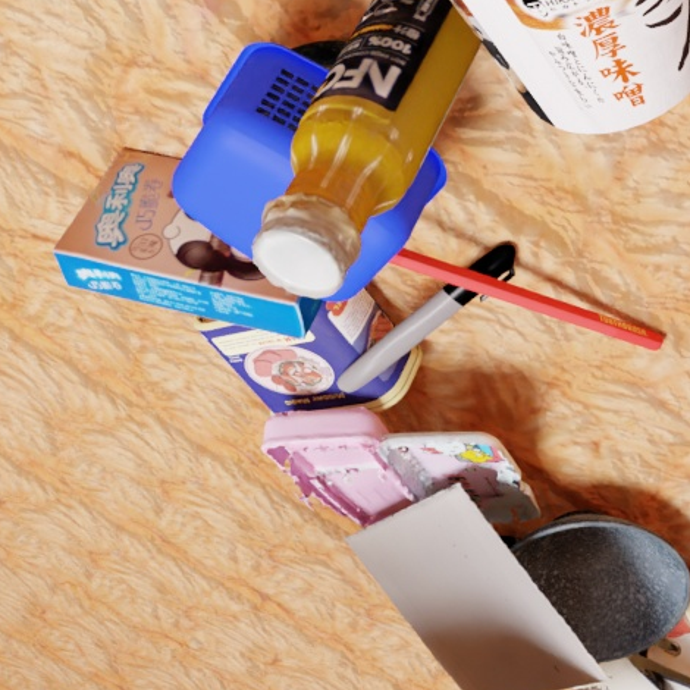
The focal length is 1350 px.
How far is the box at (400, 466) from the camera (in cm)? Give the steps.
Edges: (280, 468), (517, 464)
Actual size ~ 15.5 cm
Size in pixels = sqrt((517 - 280)**2 + (468 - 464)**2) = 237 px
Distance from the camera = focal length * actual size / size in pixels = 1350 * 15.5 / 237 = 88.3 cm
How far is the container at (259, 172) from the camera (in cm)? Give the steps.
Edges: (205, 108), (406, 242)
Actual size ~ 11.5 cm
Size in pixels = sqrt((406 - 205)**2 + (242 - 108)**2) = 242 px
Distance from the camera = focal length * actual size / size in pixels = 1350 * 11.5 / 242 = 64.2 cm
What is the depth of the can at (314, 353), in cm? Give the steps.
Edges: (197, 319), (420, 363)
Actual size ~ 14.2 cm
Size in pixels = sqrt((420 - 197)**2 + (363 - 319)**2) = 227 px
Distance from the camera = focal length * actual size / size in pixels = 1350 * 14.2 / 227 = 84.4 cm
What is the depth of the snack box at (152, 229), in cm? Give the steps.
Edges: (55, 243), (320, 304)
Actual size ~ 15.5 cm
Size in pixels = sqrt((320 - 55)**2 + (304 - 243)**2) = 272 px
Distance from the camera = focal length * actual size / size in pixels = 1350 * 15.5 / 272 = 76.9 cm
